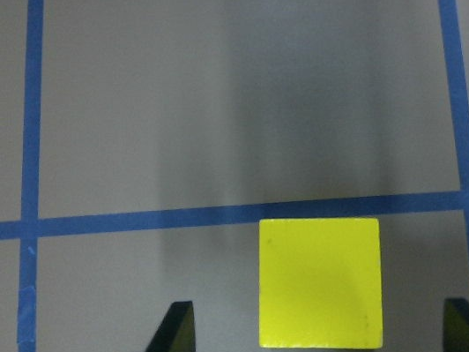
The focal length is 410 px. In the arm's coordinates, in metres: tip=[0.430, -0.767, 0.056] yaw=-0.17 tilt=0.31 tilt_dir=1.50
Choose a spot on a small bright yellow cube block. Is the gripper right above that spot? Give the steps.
Small bright yellow cube block: pixel (319, 282)
Spot straight below the gripper: (315, 306)
Gap right in the image ≈ 0.002 m
Gap up in the image ≈ 0.010 m
Image right, in the arm's axes = (cos(yaw), sin(yaw)) = (cos(-0.17), sin(-0.17)) = (0.986, -0.169)
Image up, in the arm's axes = (-sin(yaw), cos(yaw)) = (0.169, 0.986)
Move = gap right × image right + gap up × image up = 0.002 × (0.986, -0.169) + 0.010 × (0.169, 0.986) = (0.004, 0.010) m
Target = tip + move = (0.430, -0.767) + (0.004, 0.010) = (0.434, -0.757) m
Distance to move = √(0.004² + 0.010²) = 0.011 m
Lined up (within 0.02 m)? 0.011 < 0.02, so yes
